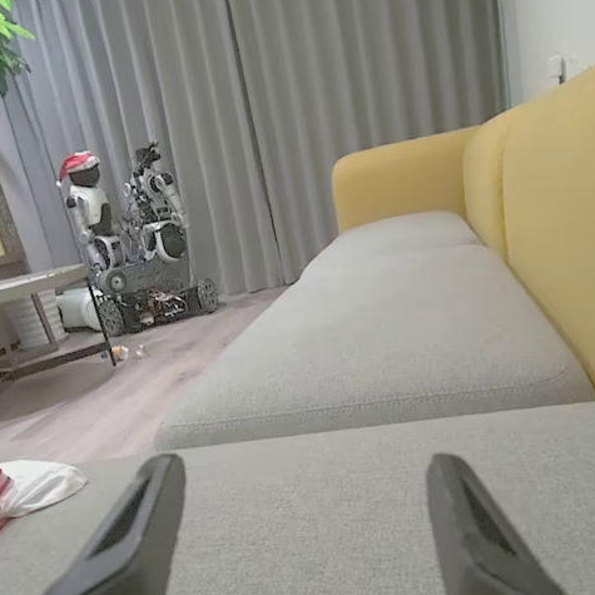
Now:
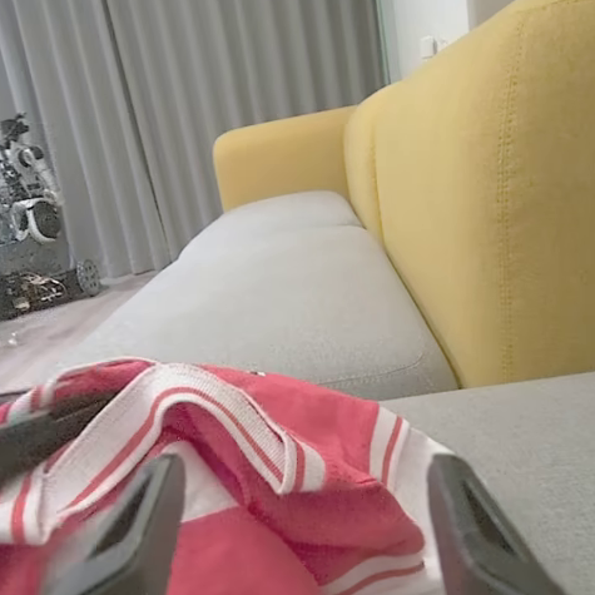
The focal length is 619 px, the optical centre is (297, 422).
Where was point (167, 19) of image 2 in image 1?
[291, 50]
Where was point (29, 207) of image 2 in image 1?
[157, 229]
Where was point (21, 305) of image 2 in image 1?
[146, 319]
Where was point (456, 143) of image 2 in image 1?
out of view
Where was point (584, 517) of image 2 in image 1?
out of view
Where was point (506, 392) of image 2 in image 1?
out of view
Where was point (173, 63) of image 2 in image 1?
[295, 91]
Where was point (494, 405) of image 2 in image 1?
out of view
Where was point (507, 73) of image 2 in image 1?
out of view
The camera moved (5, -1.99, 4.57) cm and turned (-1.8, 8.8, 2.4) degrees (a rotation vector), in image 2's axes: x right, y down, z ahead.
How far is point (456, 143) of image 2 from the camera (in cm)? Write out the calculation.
Match in image 1: out of view, so can't triangulate
Depth by eye ≈ 61.6 cm
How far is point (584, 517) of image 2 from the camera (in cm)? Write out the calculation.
Match in image 1: out of view, so can't triangulate
Depth by eye ≈ 30.9 cm
